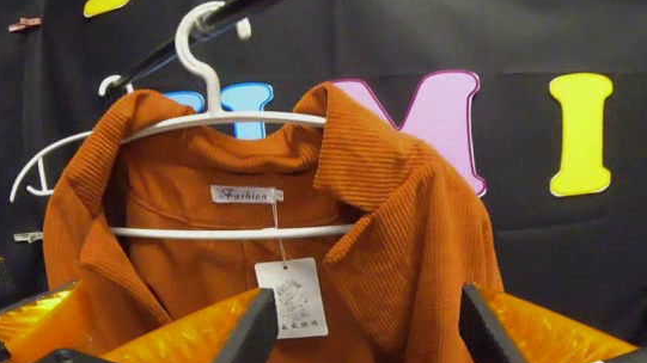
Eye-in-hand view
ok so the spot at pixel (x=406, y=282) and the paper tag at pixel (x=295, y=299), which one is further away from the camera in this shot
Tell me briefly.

Farther: the paper tag at pixel (x=295, y=299)

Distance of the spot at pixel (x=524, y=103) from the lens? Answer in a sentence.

Its depth is about 71.6 cm.

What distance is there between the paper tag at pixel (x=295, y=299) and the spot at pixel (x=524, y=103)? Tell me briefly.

Approximately 67.4 cm.

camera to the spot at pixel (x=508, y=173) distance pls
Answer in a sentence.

I'd say 75.3 cm.

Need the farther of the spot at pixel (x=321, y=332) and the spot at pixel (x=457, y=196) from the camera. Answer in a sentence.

It's the spot at pixel (x=321, y=332).

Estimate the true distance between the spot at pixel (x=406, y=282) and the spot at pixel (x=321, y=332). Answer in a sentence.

That's roughly 10.8 cm.

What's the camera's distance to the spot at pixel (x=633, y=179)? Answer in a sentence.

It's about 67.3 cm away.

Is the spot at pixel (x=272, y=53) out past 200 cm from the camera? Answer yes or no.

No.

